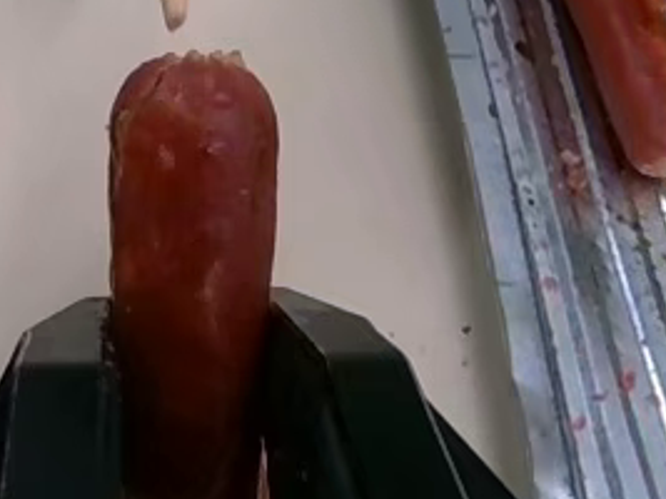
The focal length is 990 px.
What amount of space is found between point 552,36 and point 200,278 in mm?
161

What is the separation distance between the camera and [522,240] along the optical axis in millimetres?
198

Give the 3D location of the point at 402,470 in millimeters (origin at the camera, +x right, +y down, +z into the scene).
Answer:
(4, 15, 68)

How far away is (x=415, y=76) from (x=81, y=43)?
7.3cm

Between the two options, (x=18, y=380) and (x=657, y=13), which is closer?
(x=18, y=380)

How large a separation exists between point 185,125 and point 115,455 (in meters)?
0.027

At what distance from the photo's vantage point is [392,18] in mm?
225

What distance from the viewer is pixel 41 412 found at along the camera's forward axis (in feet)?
0.226

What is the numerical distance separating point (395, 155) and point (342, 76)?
0.072 ft

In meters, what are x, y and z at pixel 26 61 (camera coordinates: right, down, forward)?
(-0.066, -0.041, 0.205)

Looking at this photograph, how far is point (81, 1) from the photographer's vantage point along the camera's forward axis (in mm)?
214

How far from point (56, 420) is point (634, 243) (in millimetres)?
159

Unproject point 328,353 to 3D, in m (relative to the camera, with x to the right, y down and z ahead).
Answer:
(-0.001, 0.008, 0.078)

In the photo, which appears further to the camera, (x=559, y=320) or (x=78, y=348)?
(x=559, y=320)

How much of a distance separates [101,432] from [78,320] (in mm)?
21

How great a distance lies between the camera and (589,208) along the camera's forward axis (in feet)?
0.679

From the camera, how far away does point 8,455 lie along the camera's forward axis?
0.064 m

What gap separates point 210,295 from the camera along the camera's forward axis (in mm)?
80

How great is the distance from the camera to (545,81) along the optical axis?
0.714ft

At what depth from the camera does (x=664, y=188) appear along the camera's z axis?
0.213m
